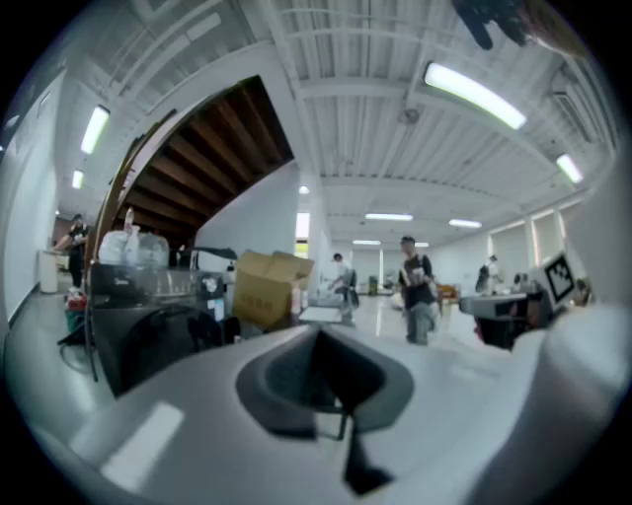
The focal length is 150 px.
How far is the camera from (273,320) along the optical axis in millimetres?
1112

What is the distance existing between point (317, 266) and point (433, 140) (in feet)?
8.646

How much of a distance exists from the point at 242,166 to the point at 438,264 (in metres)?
6.617

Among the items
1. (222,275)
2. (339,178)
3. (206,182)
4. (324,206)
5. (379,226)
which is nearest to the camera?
(222,275)

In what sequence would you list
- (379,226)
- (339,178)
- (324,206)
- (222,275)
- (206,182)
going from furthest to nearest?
(379,226)
(324,206)
(339,178)
(206,182)
(222,275)

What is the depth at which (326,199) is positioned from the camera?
3.432 meters

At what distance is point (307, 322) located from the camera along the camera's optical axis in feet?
2.976

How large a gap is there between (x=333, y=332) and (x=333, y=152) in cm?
240.8

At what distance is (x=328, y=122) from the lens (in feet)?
4.654

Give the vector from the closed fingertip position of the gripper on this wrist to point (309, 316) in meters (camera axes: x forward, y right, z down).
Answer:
(0.942, -0.065, 0.418)

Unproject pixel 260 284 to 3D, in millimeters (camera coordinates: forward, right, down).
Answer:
(1139, -460, 256)

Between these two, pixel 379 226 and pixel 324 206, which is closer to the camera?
pixel 324 206

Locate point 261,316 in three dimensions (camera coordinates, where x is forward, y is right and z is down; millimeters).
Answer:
(1130, -464, 525)

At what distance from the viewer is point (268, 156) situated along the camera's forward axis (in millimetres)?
1760

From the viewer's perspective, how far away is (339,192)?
307.6 cm

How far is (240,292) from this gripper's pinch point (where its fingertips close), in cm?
128.9

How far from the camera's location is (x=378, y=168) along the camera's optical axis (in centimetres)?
218.0

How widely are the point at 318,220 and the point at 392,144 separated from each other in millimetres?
1765

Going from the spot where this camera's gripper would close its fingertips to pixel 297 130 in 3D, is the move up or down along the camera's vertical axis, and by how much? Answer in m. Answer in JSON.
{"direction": "up", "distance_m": 1.374}

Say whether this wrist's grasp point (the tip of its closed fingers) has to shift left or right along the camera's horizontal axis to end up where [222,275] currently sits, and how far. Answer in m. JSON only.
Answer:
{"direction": "left", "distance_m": 0.504}

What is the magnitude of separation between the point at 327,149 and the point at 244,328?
257.9cm

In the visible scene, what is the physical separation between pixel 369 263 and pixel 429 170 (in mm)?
3761

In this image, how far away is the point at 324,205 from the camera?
3.291 metres

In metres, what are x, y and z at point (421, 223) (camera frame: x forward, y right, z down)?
(4.042, 3.243, -0.926)

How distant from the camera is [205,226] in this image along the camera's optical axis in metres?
2.048

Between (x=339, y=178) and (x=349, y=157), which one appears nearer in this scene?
(x=349, y=157)

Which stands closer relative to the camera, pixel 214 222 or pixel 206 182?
pixel 206 182
